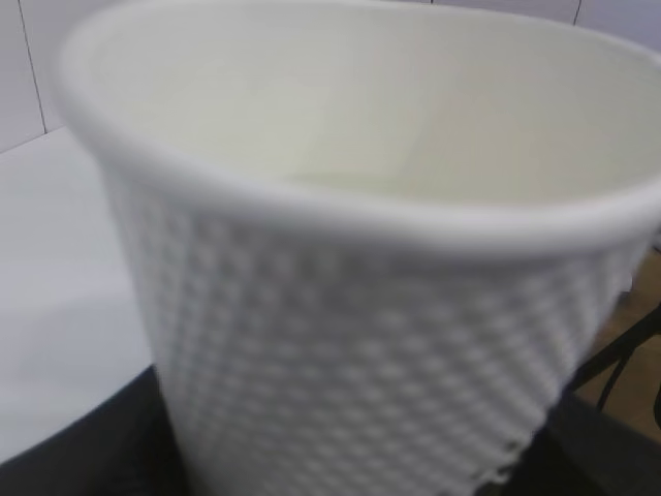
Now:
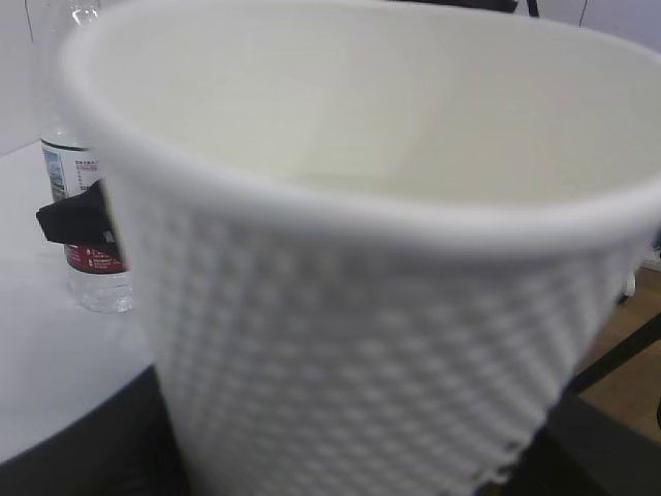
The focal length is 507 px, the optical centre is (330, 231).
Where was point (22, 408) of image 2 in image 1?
[21, 408]
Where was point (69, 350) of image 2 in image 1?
[68, 350]
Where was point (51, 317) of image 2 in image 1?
[49, 317]
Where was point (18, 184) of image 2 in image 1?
[14, 185]
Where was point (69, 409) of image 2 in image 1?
[68, 408]
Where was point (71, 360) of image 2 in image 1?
[70, 359]
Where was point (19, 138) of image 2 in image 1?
[15, 139]
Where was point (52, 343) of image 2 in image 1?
[50, 343]
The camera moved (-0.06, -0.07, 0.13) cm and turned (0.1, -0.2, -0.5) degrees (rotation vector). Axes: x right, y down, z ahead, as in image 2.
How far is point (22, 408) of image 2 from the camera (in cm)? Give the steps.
In image 1: (21, 408)
Lens distortion: small
Without the rotation = (21, 408) rotated by (-0.1, 0.2, 0.5) degrees = (22, 406)
Disparity in y = 406 - 408 = -2 px, too small to triangulate
Depth by eye ~ 28.6 cm
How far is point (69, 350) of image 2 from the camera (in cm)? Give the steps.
In image 1: (68, 350)
Lens distortion: small
Without the rotation = (68, 350) rotated by (-0.1, 0.2, 0.5) degrees = (69, 348)
Disparity in y = 348 - 350 = -2 px, too small to triangulate
Depth by eye ~ 32.5 cm
